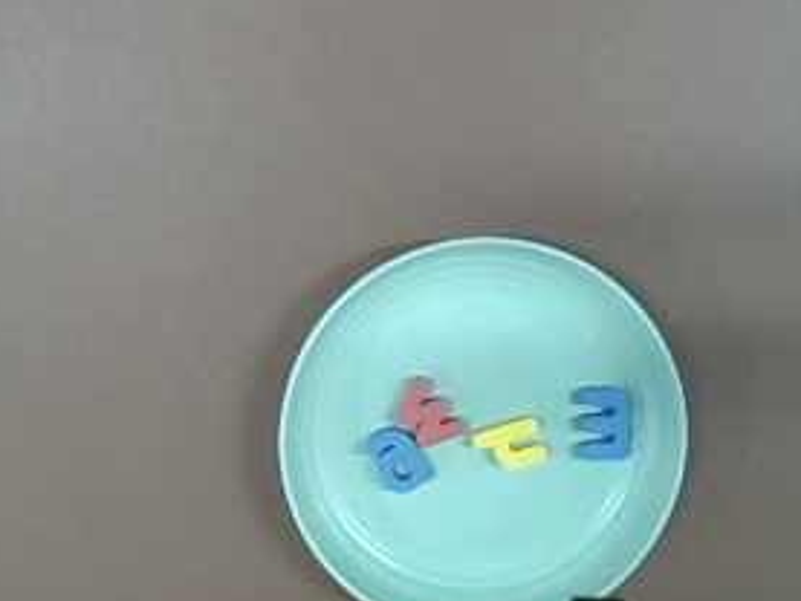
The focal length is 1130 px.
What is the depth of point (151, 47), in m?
0.555
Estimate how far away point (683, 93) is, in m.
0.562
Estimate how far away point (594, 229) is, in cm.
56.6
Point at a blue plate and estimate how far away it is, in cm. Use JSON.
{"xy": [464, 518], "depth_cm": 56.9}
